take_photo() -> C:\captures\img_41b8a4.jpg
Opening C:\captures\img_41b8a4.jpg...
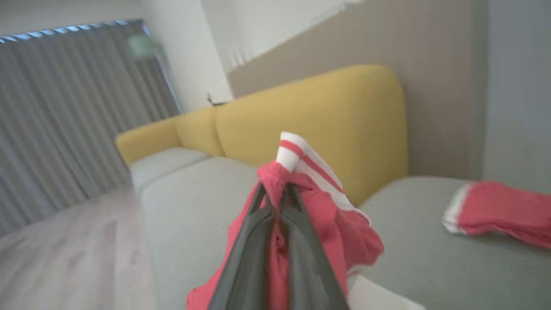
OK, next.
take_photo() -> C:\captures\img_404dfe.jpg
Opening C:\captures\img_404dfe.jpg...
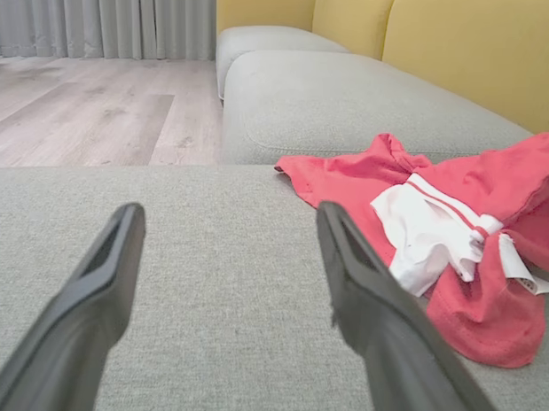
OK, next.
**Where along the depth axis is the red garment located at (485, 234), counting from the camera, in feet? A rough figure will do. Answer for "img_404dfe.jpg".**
approx. 1 foot

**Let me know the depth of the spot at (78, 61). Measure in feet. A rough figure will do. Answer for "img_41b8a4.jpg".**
approx. 8 feet

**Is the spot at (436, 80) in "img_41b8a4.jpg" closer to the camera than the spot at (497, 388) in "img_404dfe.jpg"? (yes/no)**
no

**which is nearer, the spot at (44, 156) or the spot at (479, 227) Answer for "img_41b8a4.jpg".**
the spot at (479, 227)

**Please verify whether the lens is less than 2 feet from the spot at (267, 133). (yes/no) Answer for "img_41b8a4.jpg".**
no

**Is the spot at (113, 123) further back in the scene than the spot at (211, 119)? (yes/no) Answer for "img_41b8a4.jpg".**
yes

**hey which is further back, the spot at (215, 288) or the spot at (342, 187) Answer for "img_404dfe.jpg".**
the spot at (342, 187)

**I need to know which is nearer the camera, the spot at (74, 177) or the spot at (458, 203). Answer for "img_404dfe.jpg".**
the spot at (458, 203)

